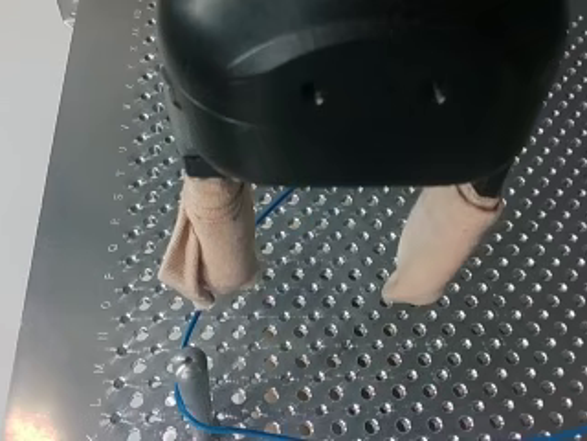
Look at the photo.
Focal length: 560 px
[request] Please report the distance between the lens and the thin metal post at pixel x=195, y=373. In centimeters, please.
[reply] It's about 18.5 cm away.
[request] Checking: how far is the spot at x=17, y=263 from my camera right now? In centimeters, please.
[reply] 36.4 cm or so.
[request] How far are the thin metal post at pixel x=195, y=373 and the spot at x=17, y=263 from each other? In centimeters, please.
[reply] About 23.3 cm.
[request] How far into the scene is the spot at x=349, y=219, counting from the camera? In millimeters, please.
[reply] Roughly 402 mm.
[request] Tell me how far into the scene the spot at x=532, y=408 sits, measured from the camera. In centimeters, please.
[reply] 34.9 cm.
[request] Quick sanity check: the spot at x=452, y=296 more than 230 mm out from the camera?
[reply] Yes.
